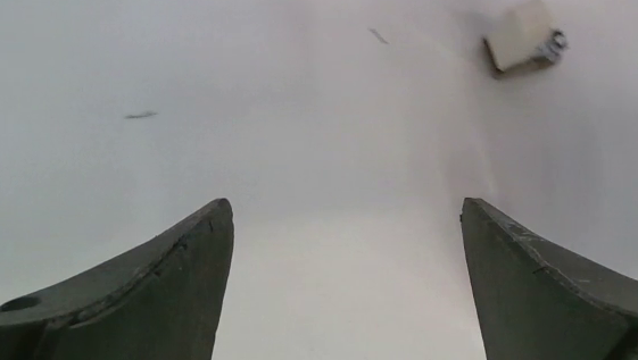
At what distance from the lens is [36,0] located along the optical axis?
21.8 cm

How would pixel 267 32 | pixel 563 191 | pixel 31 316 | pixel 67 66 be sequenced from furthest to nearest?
pixel 563 191 > pixel 267 32 > pixel 67 66 > pixel 31 316

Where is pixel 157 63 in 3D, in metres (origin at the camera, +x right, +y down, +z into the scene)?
(-0.074, -0.055, 0.230)

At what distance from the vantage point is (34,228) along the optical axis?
20.1 cm

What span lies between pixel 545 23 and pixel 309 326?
0.19 meters

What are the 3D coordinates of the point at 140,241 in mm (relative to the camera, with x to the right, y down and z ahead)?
(-75, 26, 214)

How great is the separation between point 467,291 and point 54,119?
0.709ft

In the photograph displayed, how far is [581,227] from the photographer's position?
0.989 feet

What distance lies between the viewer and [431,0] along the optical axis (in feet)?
0.97

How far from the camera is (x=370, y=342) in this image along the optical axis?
0.787 ft

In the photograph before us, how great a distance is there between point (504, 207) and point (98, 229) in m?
0.21

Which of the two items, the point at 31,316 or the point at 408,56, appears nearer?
the point at 31,316

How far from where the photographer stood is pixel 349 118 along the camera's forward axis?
0.26m

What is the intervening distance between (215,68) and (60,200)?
8.9 centimetres

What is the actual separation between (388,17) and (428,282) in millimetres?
152

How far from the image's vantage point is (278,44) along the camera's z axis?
0.25 meters

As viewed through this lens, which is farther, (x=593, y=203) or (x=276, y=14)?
(x=593, y=203)

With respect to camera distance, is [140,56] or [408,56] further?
[408,56]

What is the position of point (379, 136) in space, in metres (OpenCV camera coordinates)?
(0.033, -0.024, 0.264)

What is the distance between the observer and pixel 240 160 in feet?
0.77

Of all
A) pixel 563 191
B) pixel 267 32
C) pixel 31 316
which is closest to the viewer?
pixel 31 316

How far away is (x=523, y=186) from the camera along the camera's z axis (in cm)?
29.1

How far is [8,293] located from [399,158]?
7.24 inches
